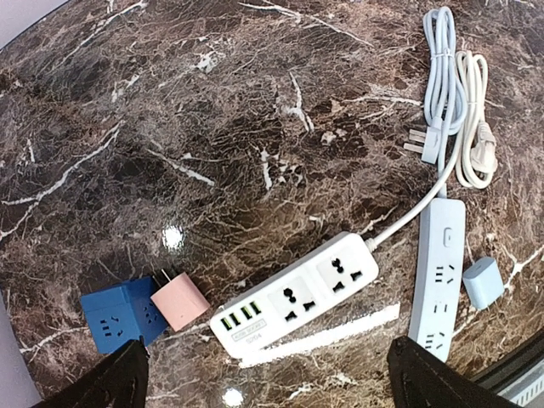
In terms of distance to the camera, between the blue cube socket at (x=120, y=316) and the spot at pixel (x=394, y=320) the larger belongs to the spot at pixel (x=394, y=320).
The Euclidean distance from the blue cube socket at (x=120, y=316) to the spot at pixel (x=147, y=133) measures 19.0 centimeters.
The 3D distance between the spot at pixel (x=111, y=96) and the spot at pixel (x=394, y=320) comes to 40.7 centimeters.
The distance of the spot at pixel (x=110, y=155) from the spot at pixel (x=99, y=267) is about 12.6 centimeters.
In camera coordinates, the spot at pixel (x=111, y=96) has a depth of 30.0 centimeters.
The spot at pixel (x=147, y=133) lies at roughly 29.4 centimeters from the camera.
